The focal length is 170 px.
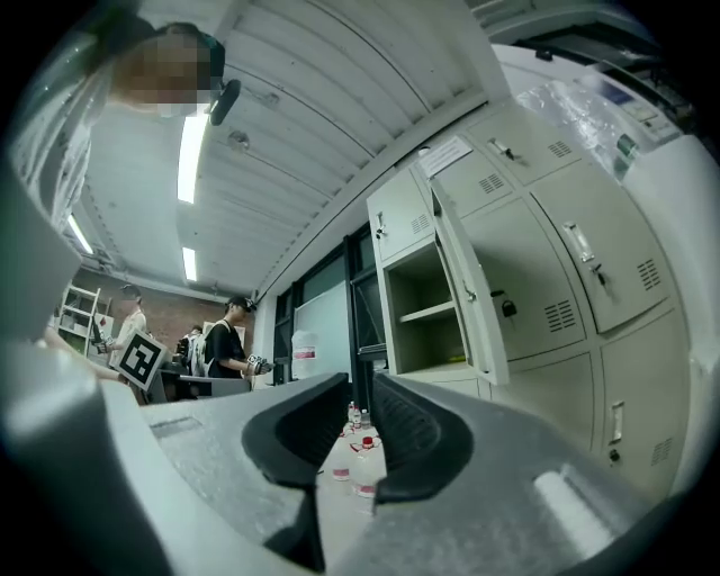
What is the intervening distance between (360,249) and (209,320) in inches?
163.23

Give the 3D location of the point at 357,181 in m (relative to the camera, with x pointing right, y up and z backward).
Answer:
(-0.050, 1.240, -1.787)

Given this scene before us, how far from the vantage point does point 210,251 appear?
253.7cm

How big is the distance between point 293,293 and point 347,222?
6.333ft

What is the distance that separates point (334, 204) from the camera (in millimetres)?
2049

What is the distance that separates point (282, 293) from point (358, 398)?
3.192 metres

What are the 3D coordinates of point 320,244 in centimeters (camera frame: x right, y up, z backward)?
(-61.5, 64.7, -244.2)

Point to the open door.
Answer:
(467, 280)

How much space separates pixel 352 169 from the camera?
172.3cm

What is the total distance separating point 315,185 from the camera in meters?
1.847

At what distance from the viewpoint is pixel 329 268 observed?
2.736 metres

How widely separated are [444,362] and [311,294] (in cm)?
266.8

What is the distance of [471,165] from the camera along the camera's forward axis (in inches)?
19.37

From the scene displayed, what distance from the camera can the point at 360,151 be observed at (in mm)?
1524

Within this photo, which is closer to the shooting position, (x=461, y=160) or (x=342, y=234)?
(x=461, y=160)

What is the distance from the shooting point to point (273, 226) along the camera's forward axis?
92.06 inches

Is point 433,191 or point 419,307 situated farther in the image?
point 419,307

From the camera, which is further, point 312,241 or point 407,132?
point 312,241
